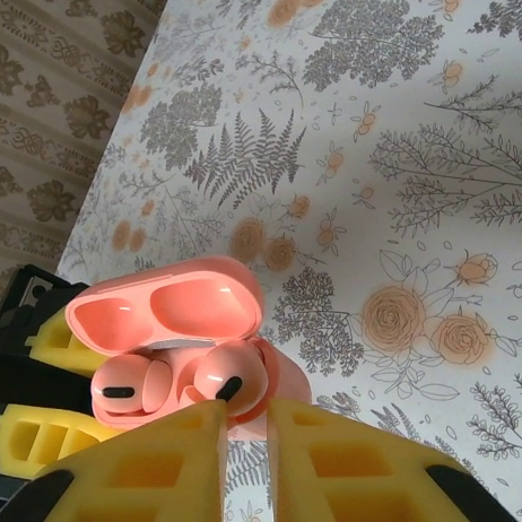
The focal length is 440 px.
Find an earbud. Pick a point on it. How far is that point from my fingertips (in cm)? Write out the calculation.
Where the fingertips would meet: at (247, 418), depth ≈ 9.3 cm
Earbud: at (131, 383), depth ≈ 11.1 cm
Ahead = object depth - fingertip depth = 11.1 - 9.3 = 1.8 cm
Right of the fingertips ≈ -2.9 cm
Down from the fingertips ≈ -0.2 cm
Total distance = √(ahead² + right² + down²) = √(1.8² + (-2.9)² + (-0.2)²) = 3.4 cm
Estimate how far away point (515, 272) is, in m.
0.227
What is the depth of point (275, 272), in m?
0.343
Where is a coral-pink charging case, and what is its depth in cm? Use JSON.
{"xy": [201, 304], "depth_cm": 10.7}
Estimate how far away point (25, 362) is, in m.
0.159
